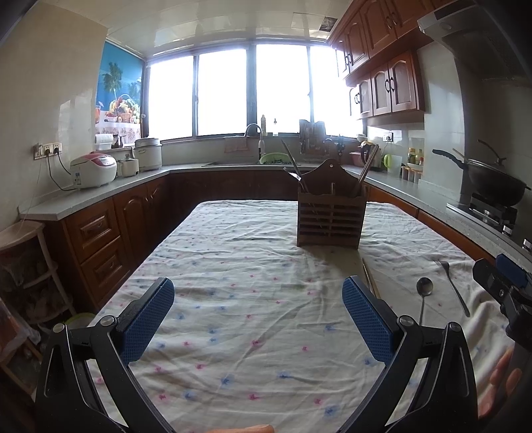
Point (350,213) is 0.077 m above the work surface.
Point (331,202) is 0.097 m above the work surface.
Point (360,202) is 0.101 m above the work surface.
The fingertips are 0.128 m off the work surface.
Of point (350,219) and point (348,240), point (350,219) is higher.
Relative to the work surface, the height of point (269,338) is 0.000 m.
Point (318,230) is 0.037 m above the work surface.
